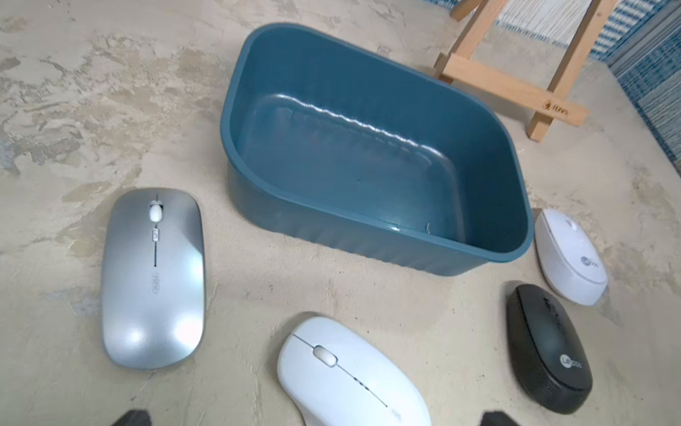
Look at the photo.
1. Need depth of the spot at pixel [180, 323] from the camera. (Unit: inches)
Roughly 7.2in.
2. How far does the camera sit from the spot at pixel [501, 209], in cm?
It's 31.0cm away.
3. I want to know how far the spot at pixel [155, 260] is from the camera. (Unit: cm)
Roughly 19.0cm.
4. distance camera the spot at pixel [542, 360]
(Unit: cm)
Around 26.7cm.
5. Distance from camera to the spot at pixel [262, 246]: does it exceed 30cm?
no
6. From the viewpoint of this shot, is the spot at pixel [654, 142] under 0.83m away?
yes
